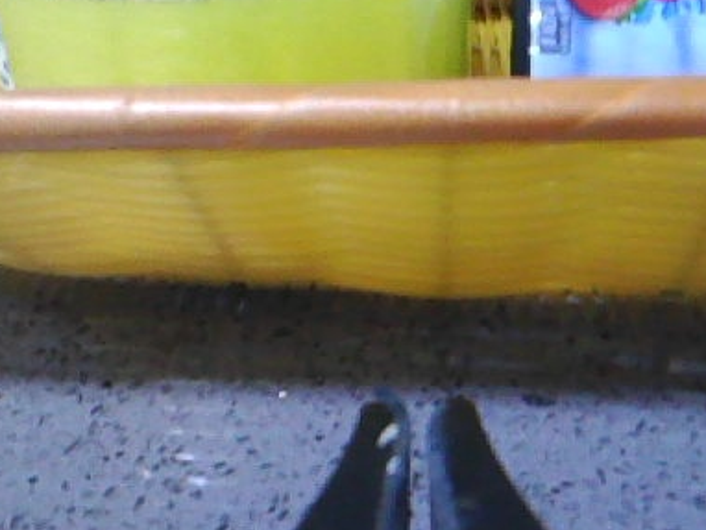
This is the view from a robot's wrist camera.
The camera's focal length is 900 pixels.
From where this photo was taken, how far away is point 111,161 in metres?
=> approximately 0.145 m
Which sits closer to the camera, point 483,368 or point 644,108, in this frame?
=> point 644,108
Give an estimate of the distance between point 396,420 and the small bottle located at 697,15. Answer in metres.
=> approximately 0.134 m
